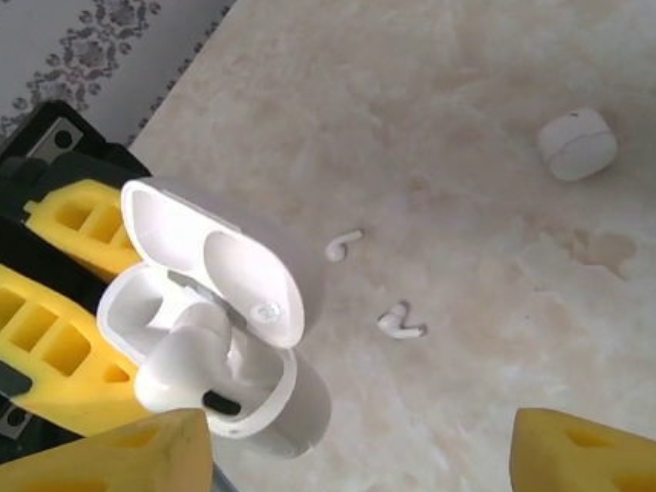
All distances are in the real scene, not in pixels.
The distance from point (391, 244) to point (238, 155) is 20.9cm.
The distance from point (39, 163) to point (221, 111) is 47.2cm.
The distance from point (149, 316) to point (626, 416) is 29.2cm.
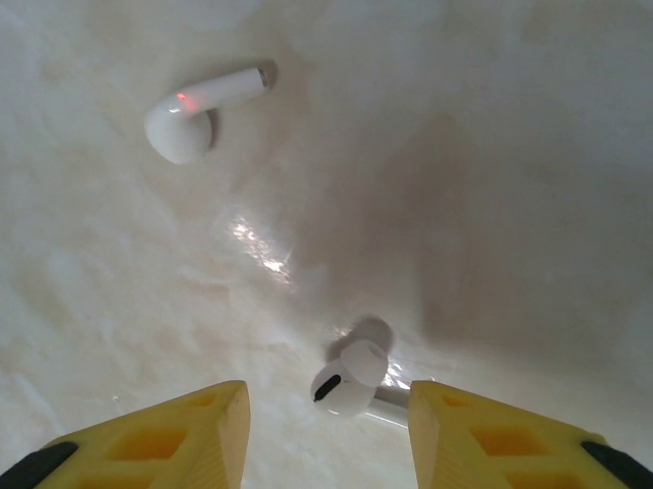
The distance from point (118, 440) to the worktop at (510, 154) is 9.5cm.
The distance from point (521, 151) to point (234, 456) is 9.0cm.
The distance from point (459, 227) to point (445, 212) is 0.5cm.
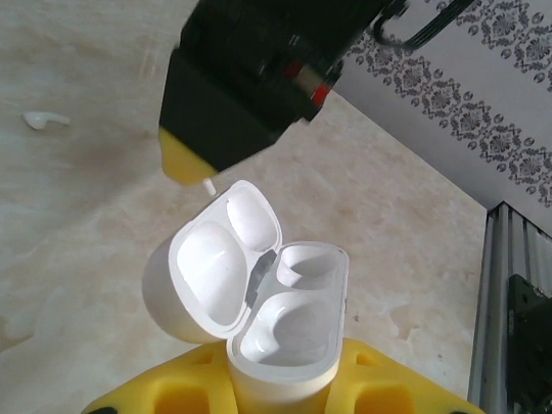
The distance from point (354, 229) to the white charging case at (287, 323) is 34.2cm.
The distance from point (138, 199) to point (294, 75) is 19.3cm.
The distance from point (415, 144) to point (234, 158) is 59.0cm.
